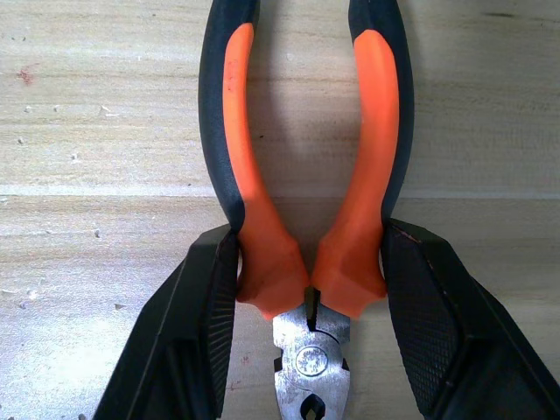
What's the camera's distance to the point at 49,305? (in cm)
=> around 10.2 cm
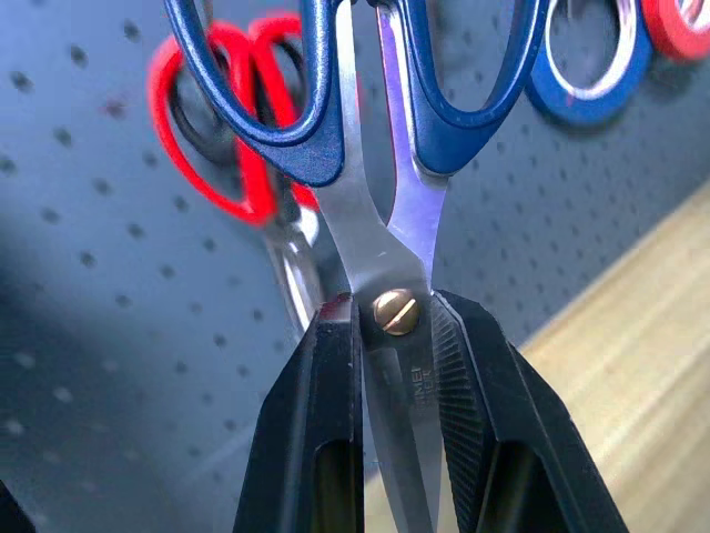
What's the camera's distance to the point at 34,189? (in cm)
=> around 19.4 cm
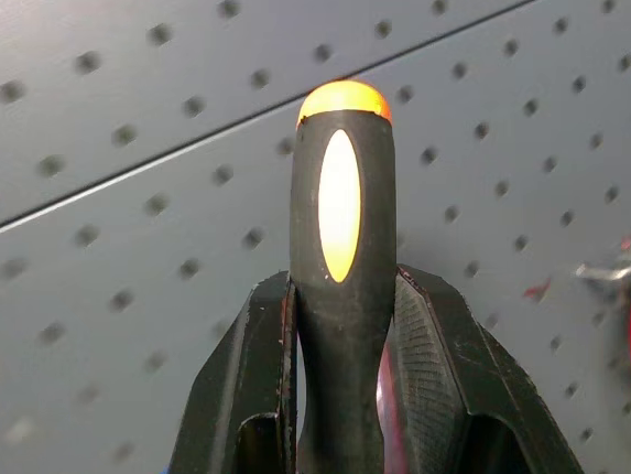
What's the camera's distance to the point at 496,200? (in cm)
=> around 18.3 cm
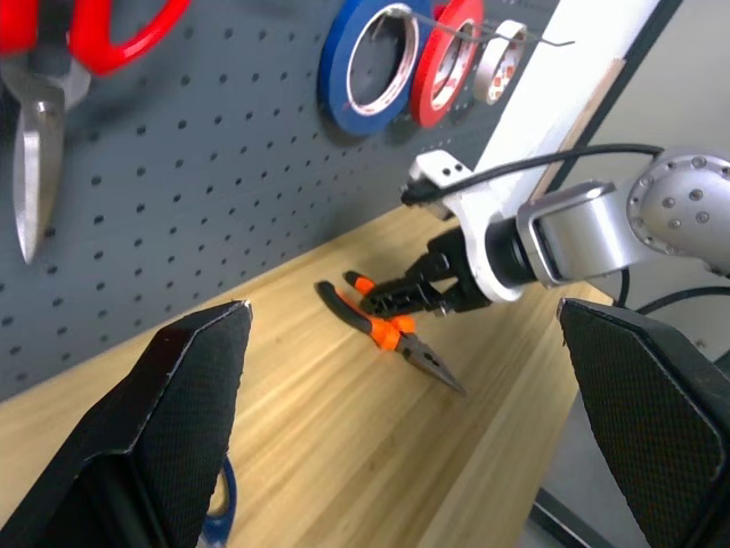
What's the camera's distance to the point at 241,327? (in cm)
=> around 9.9 cm
